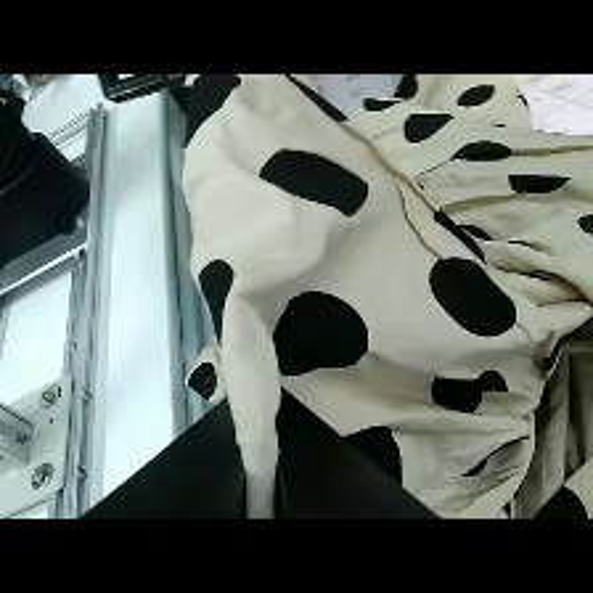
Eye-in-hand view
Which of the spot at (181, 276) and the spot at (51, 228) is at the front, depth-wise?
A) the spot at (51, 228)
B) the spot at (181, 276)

B) the spot at (181, 276)

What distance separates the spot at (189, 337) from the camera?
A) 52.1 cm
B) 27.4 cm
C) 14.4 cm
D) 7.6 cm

A) 52.1 cm

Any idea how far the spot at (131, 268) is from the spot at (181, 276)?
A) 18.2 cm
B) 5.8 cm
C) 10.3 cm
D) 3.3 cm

B) 5.8 cm

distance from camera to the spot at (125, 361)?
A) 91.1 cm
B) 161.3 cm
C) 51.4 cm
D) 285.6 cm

C) 51.4 cm

